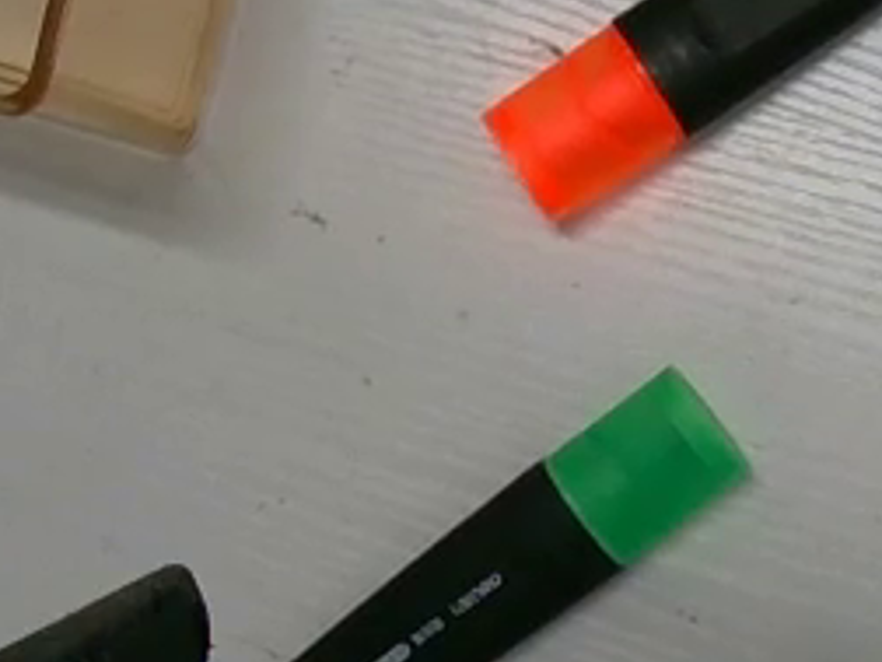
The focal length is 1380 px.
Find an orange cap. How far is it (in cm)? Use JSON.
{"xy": [589, 124], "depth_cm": 26.5}
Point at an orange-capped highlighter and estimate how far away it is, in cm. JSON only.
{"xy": [705, 43], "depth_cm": 26.1}
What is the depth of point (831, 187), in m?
0.274
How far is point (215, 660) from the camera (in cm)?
29.6
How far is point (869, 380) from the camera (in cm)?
27.4
